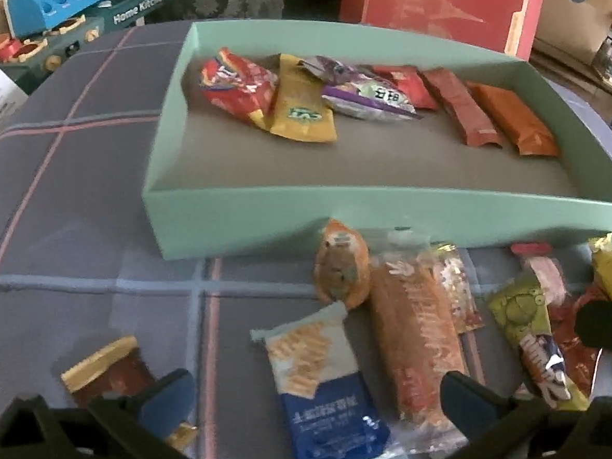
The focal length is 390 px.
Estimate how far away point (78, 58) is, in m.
0.362
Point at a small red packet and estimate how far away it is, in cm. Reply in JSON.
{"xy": [402, 82], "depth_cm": 33.4}
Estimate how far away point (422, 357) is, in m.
0.181
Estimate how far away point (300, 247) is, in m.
0.231
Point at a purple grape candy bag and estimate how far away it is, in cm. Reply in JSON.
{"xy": [363, 92], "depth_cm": 28.3}
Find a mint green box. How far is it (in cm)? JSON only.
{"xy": [384, 211], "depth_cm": 21.3}
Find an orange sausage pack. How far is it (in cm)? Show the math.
Position in the image: (415, 340)
Endpoints: (381, 352), (456, 332)
Apparent size = √((456 − 381)² + (352 − 332)²) = 78 px
Physical size ≈ 4.0 cm
Distance from the camera = focal length × physical size ÷ apparent size = 390 × 4.0 ÷ 78 = 20.0 cm
